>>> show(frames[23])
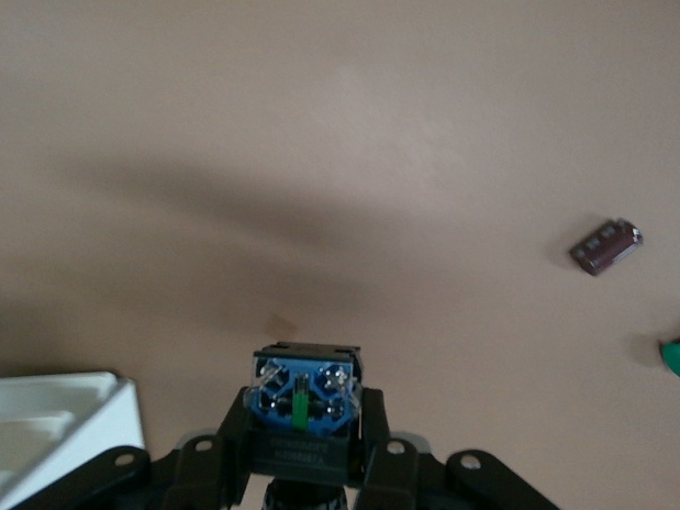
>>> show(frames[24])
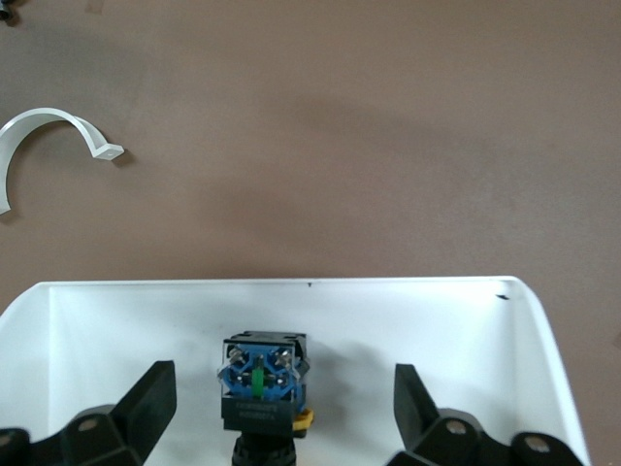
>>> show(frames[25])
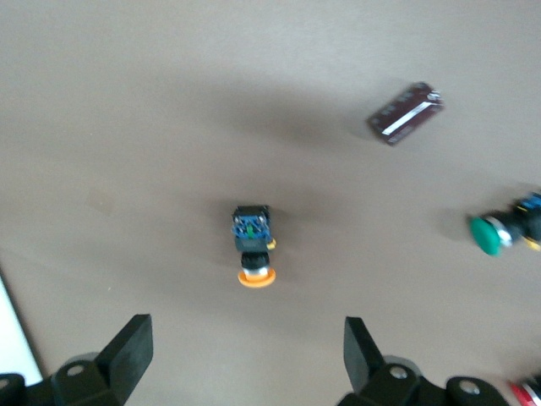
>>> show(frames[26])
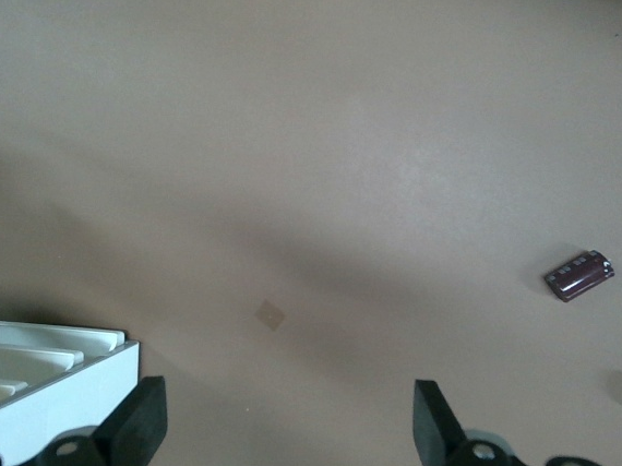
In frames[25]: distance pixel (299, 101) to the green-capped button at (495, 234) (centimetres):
21.4
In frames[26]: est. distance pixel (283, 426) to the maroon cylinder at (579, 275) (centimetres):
34.9
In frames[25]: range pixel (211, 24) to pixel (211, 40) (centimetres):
1.2
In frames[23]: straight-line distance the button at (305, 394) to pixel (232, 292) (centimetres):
29.2
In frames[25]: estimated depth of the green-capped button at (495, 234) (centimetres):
29.4
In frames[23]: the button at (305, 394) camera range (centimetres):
14.3
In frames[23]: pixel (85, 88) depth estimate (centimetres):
38.2
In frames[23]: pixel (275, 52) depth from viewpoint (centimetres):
37.4
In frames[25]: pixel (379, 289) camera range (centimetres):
35.9
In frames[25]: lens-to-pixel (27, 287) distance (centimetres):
40.9
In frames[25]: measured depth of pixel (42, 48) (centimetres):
30.0
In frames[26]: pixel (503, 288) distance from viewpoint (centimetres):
42.7
